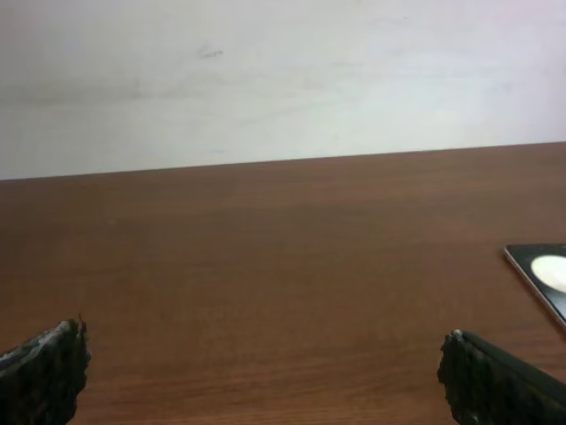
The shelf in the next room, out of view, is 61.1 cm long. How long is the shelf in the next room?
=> 61.1 cm
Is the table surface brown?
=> Yes, the table surface is brown.
Which one is farther, camera-wise: the spot at (452, 253) or the spot at (201, 210)? Format: JSON
=> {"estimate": "spot at (201, 210)"}
How far away does the spot at (234, 233) sit from the point where this was shot? Answer in inches. Format: JSON
=> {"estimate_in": 17.7}
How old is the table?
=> I can't tell from the photo.
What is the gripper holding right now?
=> Nothing; it's empty.
